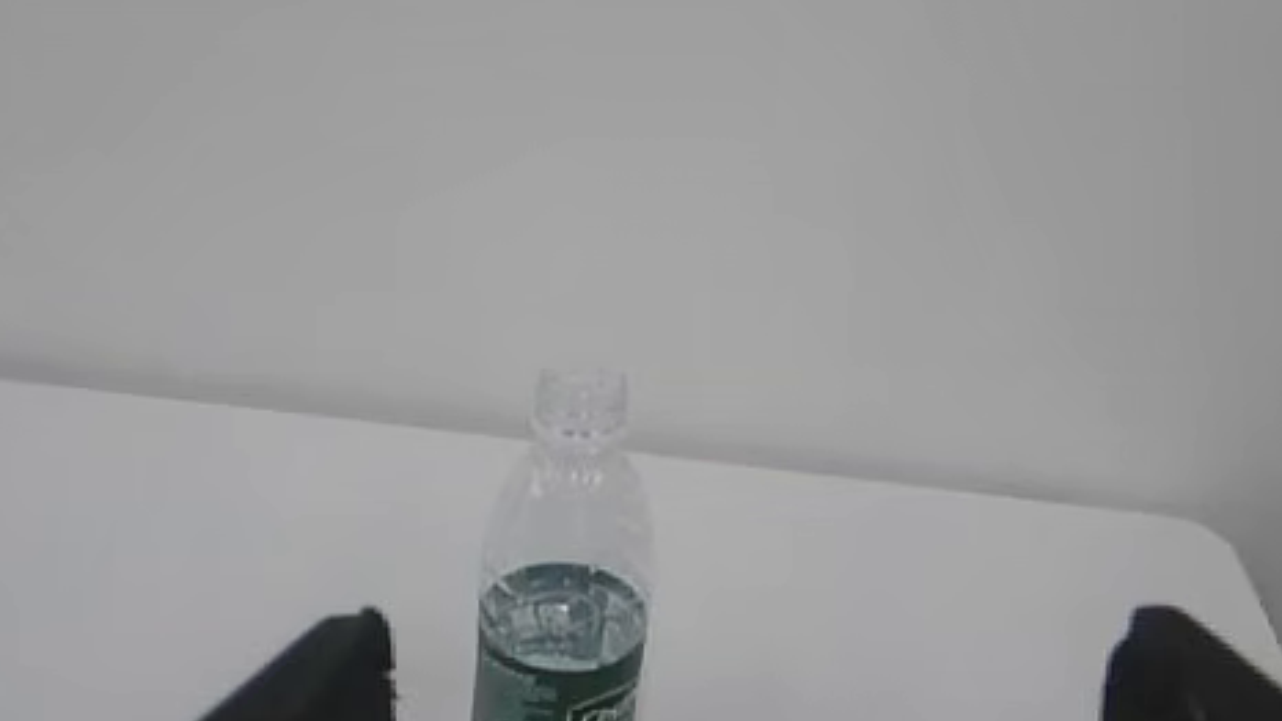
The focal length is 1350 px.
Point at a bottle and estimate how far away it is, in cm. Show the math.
Position in the image: (568, 535)
Edges: (479, 595), (647, 605)
Size in pixels = sqrt((647 - 479)^2 + (605 - 595)^2) = 168 px
Actual size ≈ 5.7 cm
Distance = focal length * actual size / size in pixels = 1350 * 5.7 / 168 = 45.8 cm
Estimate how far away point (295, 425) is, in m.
0.692
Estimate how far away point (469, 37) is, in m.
0.614
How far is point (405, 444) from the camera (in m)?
0.691
